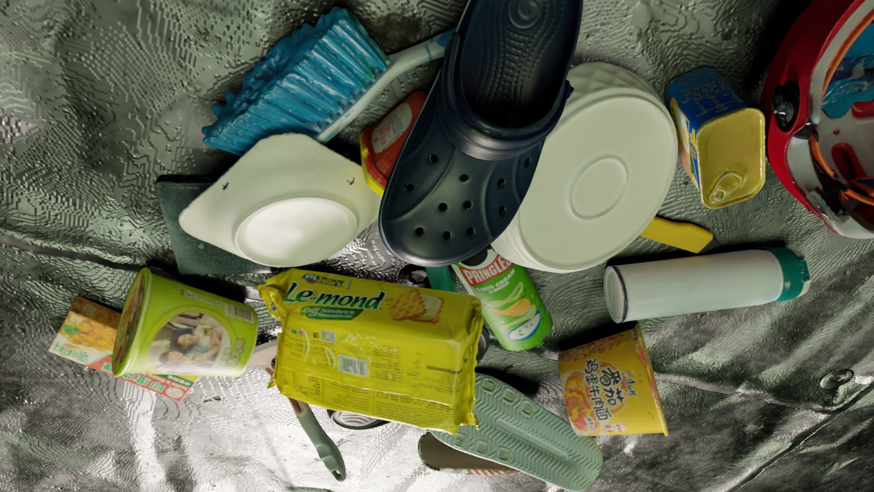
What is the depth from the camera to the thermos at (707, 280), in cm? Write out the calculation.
Edge pixels: (605, 295), (808, 271)
Physical span across the line of sight: about 23.7 cm
Span in pixels = sqrt((808 - 605)^2 + (295 - 271)^2) = 204 px
Focal length: about 630 px
Distance = focal length * physical span / span in pixels = 630 * 23.7 / 204 = 73.2 cm
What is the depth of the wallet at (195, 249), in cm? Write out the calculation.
Edge pixels: (158, 178), (269, 271)
Physical span across the line of sight: about 14.4 cm
Span in pixels = sqrt((269 - 158)^2 + (271 - 178)^2) = 145 px
Distance = focal length * physical span / span in pixels = 630 * 14.4 / 145 = 62.6 cm
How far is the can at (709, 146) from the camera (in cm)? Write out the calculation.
Edge pixels: (700, 67), (738, 202)
Physical span across the line of sight: about 12.8 cm
Span in pixels = sqrt((738 - 700)^2 + (202 - 67)^2) = 140 px
Distance = focal length * physical span / span in pixels = 630 * 12.8 / 140 = 57.6 cm
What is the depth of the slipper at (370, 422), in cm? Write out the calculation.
Edge pixels: (336, 424), (491, 342)
Physical span across the line of sight: about 22.1 cm
Span in pixels = sqrt((491 - 336)^2 + (424 - 342)^2) = 175 px
Distance = focal length * physical span / span in pixels = 630 * 22.1 / 175 = 79.6 cm
